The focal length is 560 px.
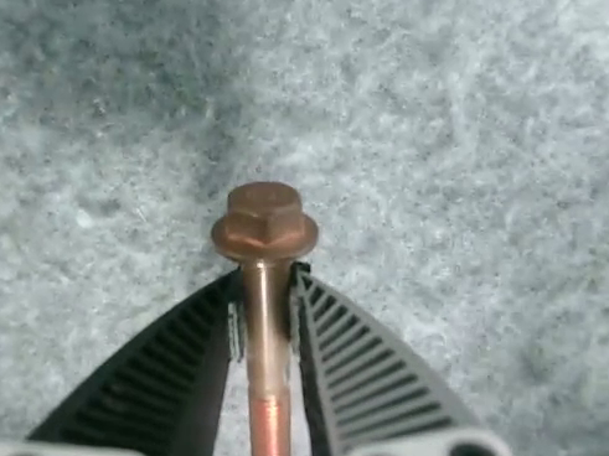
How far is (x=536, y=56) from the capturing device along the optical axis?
0.176 meters

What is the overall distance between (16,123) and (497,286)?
154mm

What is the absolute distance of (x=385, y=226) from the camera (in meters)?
0.175

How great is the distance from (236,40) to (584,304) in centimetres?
14.1

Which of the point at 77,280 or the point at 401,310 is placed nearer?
the point at 77,280

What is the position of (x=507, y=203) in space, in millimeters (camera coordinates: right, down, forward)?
(64, -8, 182)

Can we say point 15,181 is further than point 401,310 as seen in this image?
No

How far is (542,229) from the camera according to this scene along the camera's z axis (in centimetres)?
18.5

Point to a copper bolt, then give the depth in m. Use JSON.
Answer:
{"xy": [264, 233], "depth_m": 0.113}

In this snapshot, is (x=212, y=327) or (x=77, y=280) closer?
(x=212, y=327)

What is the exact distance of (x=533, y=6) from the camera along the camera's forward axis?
174 mm

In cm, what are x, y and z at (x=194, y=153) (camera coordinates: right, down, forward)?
(-3.2, -2.2, 16.1)

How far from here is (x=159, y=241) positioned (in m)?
0.163

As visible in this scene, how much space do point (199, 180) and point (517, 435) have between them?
0.444 feet

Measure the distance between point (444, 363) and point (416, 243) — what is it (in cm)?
4.1

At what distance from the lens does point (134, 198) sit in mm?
159

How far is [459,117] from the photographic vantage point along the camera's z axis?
0.174m

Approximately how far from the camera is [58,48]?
15.0cm
